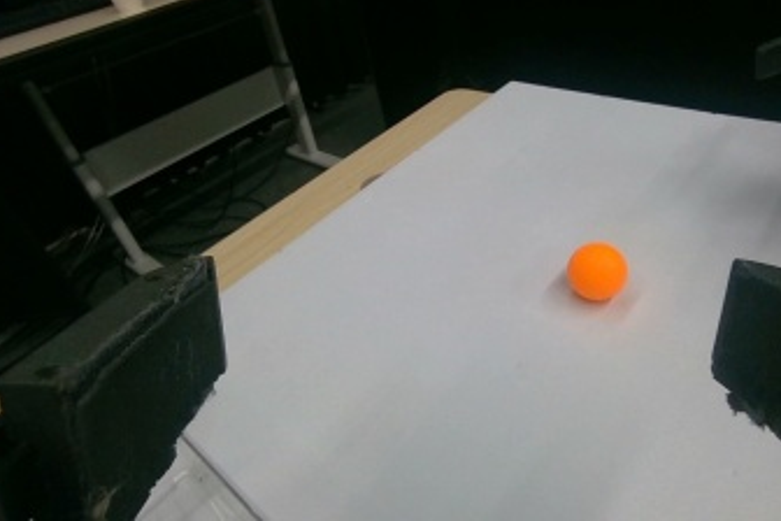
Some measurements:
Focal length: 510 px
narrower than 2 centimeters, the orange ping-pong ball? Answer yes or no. No
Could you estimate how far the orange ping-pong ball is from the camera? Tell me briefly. Seen from the camera, the orange ping-pong ball lies at a depth of 33.9 centimeters.
